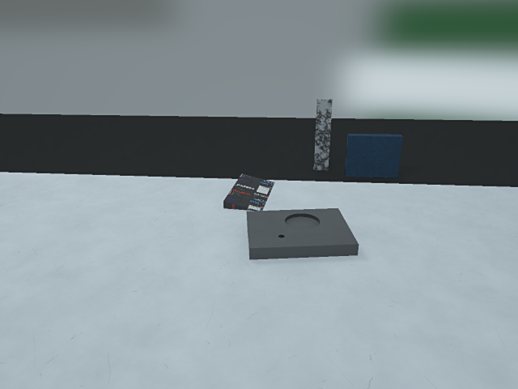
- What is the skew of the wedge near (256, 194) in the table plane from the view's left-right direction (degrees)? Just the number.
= 79
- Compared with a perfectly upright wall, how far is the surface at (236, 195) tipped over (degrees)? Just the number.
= 78
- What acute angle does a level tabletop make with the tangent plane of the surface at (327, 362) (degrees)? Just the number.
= 0
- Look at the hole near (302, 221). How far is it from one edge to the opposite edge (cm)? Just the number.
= 5.4
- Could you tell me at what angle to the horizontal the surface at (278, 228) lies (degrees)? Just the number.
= 0
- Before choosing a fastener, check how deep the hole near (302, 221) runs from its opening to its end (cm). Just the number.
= 0.6
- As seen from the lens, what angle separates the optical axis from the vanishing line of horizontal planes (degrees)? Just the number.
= 23
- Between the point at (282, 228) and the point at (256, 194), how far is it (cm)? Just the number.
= 16.4
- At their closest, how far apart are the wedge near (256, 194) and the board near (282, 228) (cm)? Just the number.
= 3.5
